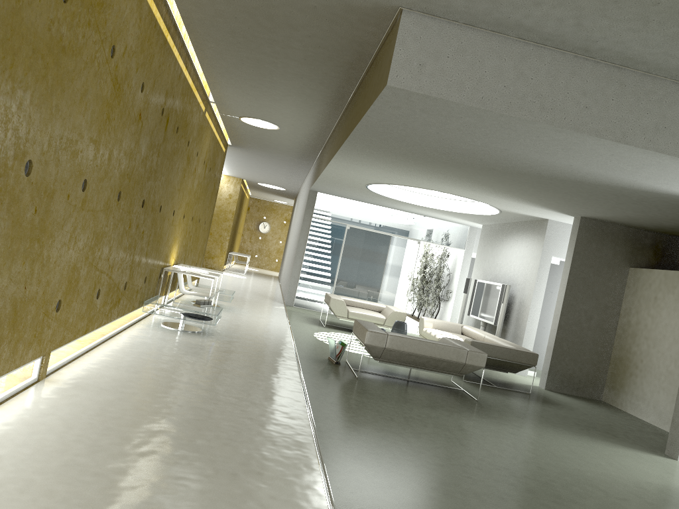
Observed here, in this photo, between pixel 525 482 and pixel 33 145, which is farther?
pixel 525 482

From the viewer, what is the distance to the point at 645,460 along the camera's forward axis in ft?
18.8

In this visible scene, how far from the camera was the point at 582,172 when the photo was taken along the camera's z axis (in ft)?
19.9

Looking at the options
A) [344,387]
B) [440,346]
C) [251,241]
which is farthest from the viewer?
[251,241]

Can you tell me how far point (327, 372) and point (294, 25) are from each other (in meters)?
3.72

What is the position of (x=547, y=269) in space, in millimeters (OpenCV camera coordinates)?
(3543, 254, 10022)

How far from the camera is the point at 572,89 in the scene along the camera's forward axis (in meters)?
4.71

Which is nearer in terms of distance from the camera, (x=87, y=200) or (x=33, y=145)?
(x=33, y=145)

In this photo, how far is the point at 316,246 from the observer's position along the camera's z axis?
13.5m

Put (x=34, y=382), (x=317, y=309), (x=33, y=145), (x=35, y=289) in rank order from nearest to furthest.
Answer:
(x=33, y=145), (x=35, y=289), (x=34, y=382), (x=317, y=309)

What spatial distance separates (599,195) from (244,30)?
4505 mm

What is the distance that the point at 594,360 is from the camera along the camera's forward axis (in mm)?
9044

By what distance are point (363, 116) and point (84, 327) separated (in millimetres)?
3184

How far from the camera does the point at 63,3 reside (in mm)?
3296

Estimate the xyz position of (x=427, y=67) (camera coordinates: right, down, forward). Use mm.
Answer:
(683, -1456, 4569)

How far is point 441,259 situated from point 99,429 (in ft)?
38.7

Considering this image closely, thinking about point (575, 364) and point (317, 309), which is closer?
point (575, 364)

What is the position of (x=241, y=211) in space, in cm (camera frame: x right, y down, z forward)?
(-401, -175, 2411)

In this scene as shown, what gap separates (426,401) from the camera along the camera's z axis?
20.7 ft

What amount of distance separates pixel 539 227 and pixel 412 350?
466 centimetres

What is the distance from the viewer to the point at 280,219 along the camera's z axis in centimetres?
2845

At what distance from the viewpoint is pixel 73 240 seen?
14.2ft

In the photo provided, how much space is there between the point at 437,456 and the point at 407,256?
945 cm
